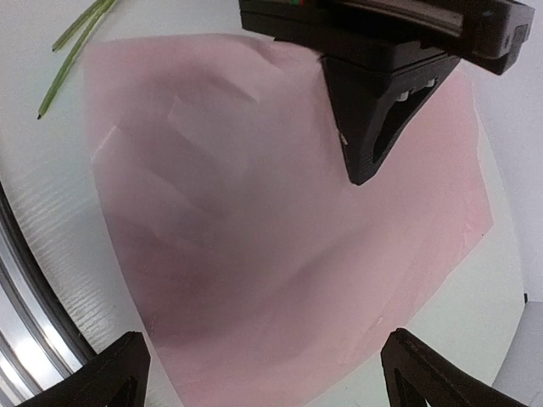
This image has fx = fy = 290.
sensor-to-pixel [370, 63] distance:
7.1 cm.
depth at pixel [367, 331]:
26.6 cm.
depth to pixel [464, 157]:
40.6 cm.
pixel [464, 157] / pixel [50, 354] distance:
57.2 cm.
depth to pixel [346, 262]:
25.9 cm.
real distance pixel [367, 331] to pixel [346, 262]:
8.2 cm.
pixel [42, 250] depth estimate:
15.6 cm.
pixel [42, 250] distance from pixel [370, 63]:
21.0 cm.
